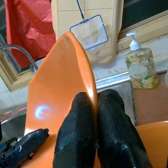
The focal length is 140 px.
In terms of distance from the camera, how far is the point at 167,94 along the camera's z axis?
389 millimetres

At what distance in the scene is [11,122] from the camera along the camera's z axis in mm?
727

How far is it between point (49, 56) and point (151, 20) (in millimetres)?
499

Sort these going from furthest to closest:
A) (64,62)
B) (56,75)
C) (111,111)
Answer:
1. (56,75)
2. (64,62)
3. (111,111)

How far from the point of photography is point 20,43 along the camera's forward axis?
0.708 metres

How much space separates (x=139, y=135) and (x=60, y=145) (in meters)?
0.035

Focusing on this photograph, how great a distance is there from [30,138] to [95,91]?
0.177 meters

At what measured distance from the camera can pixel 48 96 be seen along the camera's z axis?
0.768ft

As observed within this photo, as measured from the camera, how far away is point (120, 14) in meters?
0.525

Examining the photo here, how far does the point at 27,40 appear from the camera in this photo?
70.5cm

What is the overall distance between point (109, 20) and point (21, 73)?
1.943ft

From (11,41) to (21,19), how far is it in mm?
113

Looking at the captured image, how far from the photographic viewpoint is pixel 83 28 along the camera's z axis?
0.530 metres

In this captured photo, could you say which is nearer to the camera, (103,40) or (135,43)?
(135,43)

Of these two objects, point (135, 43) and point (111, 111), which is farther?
point (135, 43)

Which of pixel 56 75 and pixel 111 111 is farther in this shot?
pixel 56 75

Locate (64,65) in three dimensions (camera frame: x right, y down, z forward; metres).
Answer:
(-0.025, -0.024, 0.183)

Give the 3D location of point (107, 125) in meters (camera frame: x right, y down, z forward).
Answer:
(0.011, 0.019, 0.064)

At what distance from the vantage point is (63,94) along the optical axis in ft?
0.703

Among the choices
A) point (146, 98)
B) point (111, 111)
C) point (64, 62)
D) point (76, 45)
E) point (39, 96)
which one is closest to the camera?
point (111, 111)

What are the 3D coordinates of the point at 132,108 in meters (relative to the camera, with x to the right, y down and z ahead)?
(0.132, 0.067, 0.391)

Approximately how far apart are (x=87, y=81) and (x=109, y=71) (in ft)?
1.731

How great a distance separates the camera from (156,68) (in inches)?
20.33
